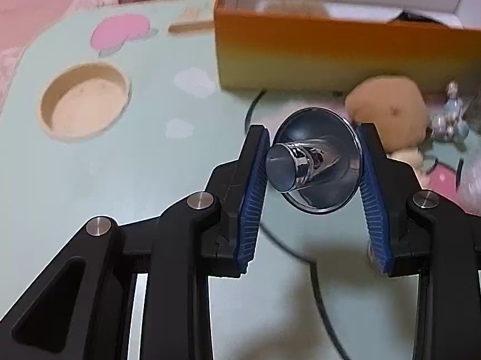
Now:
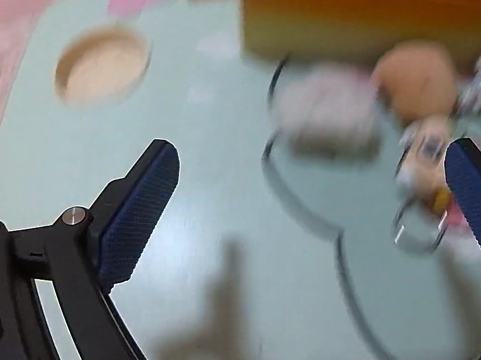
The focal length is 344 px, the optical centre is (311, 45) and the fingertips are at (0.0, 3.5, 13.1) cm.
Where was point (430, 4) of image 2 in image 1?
[402, 33]
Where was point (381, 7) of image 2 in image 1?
[349, 39]
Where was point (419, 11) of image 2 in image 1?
[391, 40]
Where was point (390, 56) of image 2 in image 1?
[361, 86]
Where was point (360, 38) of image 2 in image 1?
[334, 68]
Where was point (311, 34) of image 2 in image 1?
[285, 66]
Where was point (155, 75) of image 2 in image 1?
[136, 109]
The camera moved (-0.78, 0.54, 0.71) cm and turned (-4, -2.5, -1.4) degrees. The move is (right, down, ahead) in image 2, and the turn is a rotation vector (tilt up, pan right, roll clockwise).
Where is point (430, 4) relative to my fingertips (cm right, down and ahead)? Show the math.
Match in image 1: (402, 33)
Lens distortion: too large to triangulate
Depth by eye ~ 19.5 cm
Right of the camera ~ 7.1 cm
Down from the camera ~ -2.4 cm
Offset = (right, down, depth) - fingertips = (7.1, -2.4, 19.5) - (0.0, 3.5, 13.1) = (7.1, -5.9, 6.4) cm
If I closed now, would that point be between the fingertips? no
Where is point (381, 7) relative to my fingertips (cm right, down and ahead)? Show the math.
Match in image 1: (349, 39)
Lens distortion: too large to triangulate
Depth by eye ~ 19.7 cm
Right of the camera = (x - centre x) * depth / focal length = (381 - 311) * 19.7 / 344 = 4.0 cm
Down from the camera = (y - centre y) * depth / focal length = (7 - 45) * 19.7 / 344 = -2.2 cm
Offset = (right, down, depth) - fingertips = (4.0, -2.2, 19.7) - (0.0, 3.5, 13.1) = (4.0, -5.7, 6.6) cm
If I closed now, would that point be between the fingertips? no
